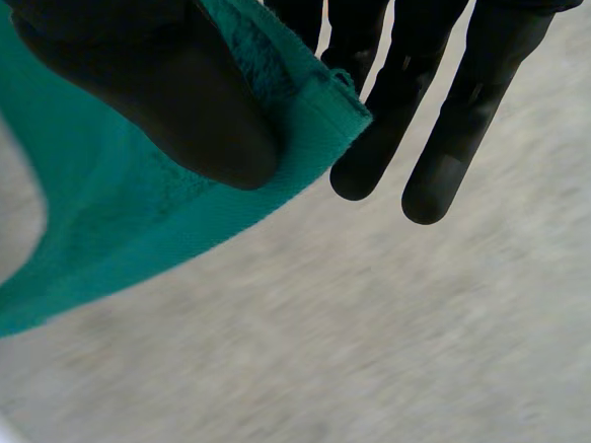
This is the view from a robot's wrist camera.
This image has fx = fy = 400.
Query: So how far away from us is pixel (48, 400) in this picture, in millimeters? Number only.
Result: 498
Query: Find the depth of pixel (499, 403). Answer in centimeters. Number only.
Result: 61.7
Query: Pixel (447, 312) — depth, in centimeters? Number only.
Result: 60.3
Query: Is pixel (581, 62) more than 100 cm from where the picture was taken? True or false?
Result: false
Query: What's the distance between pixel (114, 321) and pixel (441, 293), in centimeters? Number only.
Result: 46.0
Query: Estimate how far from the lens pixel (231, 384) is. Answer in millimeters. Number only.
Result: 540
